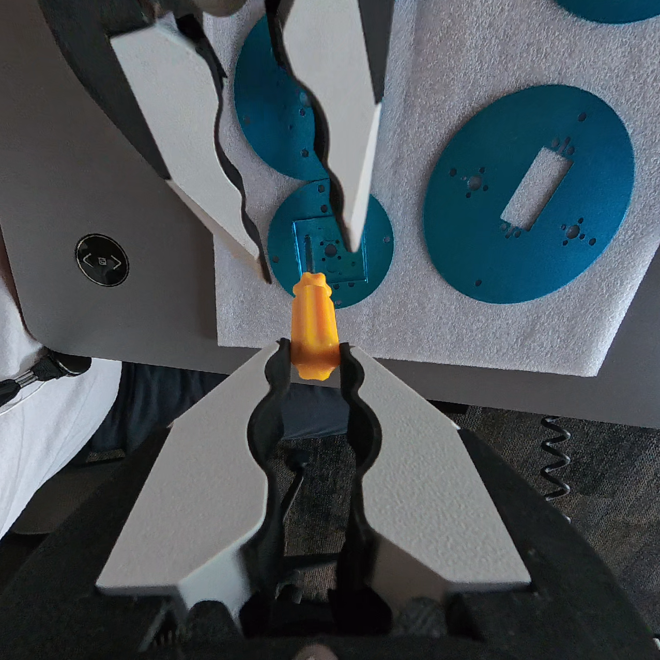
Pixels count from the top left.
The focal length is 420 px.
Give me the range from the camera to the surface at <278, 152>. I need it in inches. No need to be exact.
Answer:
10 inches
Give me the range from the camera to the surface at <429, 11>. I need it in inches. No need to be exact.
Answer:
9 inches
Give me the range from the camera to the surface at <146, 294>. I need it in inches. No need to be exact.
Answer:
12 inches
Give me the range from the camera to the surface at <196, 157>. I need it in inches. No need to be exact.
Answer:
6 inches
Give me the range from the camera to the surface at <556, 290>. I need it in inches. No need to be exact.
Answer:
11 inches
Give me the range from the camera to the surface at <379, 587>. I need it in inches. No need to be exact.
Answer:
3 inches
